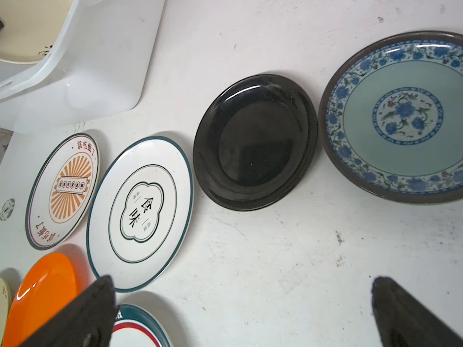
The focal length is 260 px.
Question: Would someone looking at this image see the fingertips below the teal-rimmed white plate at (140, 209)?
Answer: yes

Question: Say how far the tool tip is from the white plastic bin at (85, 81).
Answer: 35.0cm

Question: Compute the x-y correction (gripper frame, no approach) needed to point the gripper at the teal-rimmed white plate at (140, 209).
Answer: left by 12.7cm / down by 14.3cm

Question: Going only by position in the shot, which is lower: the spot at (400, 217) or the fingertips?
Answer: the fingertips

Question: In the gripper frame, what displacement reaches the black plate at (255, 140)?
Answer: right by 2.0cm / down by 4.9cm / forward by 20.6cm

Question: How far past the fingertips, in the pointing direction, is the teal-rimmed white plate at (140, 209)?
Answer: 20.8cm

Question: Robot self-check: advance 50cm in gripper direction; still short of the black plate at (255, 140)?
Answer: no

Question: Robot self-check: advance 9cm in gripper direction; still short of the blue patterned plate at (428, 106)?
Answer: yes

